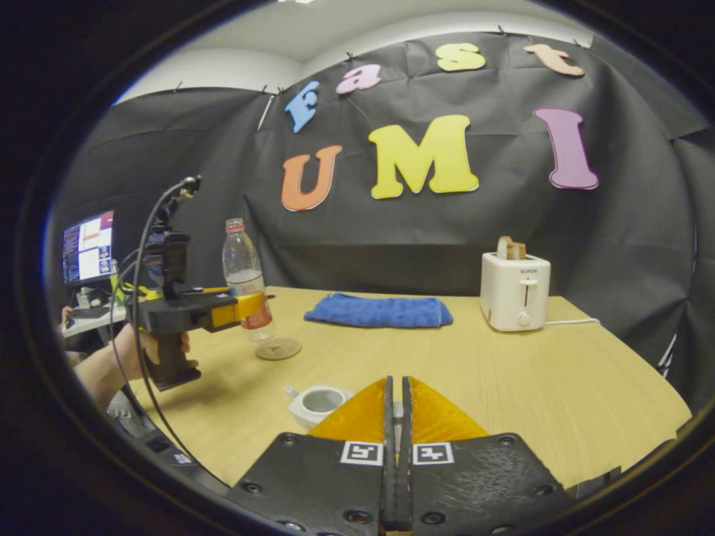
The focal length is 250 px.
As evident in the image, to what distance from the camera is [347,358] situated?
0.386 m

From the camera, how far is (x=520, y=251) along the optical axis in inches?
16.81

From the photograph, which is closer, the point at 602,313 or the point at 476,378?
the point at 476,378

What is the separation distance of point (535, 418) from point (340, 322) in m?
0.452

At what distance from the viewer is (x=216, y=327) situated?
0.248 meters

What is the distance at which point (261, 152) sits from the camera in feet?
3.443

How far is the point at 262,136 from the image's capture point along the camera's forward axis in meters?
1.054

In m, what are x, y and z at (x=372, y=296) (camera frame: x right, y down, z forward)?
(0.047, 0.103, 0.746)

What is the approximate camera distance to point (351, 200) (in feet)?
2.622

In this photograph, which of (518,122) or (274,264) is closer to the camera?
(518,122)

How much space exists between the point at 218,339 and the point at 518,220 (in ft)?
2.732

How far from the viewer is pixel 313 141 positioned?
88.6 cm

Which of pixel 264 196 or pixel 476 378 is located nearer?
pixel 476 378

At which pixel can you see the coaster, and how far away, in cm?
(278, 348), 42.4 cm

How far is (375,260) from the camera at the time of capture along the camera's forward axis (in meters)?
0.770

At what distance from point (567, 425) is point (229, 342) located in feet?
2.012

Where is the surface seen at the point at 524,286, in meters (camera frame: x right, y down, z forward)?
(0.310, 0.039, 0.363)

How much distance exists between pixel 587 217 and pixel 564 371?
0.485 m
